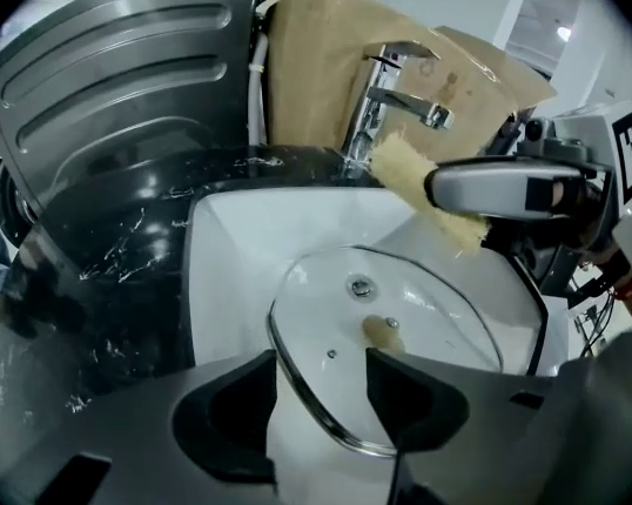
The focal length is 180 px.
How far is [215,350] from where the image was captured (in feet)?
0.34

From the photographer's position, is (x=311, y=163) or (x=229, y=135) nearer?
(x=311, y=163)

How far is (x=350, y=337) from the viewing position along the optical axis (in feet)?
0.72

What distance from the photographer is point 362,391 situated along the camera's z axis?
153 millimetres

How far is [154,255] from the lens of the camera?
96 mm

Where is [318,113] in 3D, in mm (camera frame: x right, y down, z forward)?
(4, -220, 243)

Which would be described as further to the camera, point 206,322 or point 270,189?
point 270,189

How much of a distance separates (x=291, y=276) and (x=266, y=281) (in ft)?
0.16

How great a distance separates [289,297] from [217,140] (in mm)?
338

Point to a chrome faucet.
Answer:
(390, 86)

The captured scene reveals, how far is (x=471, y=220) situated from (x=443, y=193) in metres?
0.03

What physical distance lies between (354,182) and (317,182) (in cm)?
5.2

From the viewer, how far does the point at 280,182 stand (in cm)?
19.0

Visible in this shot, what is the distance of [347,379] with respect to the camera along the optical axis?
0.543 feet

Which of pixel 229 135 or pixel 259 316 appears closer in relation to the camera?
pixel 259 316

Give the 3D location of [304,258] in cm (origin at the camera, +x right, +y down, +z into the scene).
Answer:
(-1.8, 1.1, 29.2)

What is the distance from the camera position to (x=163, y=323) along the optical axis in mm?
73

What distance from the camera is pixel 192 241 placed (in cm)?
12.3

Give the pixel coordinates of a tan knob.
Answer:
[381,335]
